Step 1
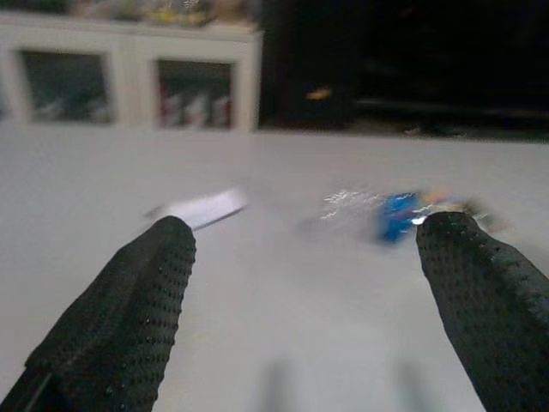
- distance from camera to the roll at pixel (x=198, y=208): 35.0cm
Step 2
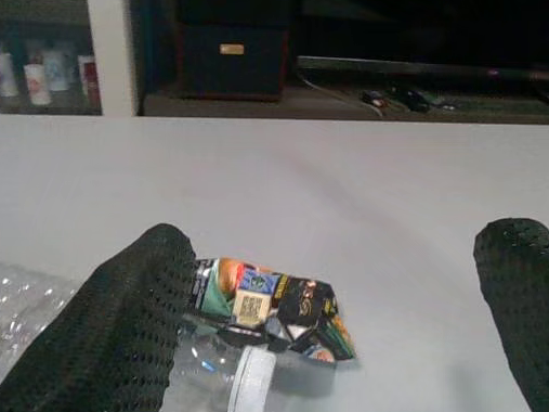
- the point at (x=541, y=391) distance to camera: 7.3cm
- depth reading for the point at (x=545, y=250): 7.6cm
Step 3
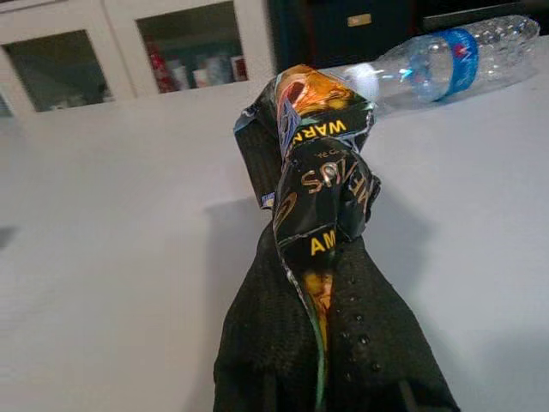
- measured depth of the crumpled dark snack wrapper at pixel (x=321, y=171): 7.4cm
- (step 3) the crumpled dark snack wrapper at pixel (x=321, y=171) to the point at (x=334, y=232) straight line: 1.3cm
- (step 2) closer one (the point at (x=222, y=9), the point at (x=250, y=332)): the point at (x=250, y=332)
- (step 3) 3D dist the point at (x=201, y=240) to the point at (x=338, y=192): 12.5cm
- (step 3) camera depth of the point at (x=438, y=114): 26.8cm
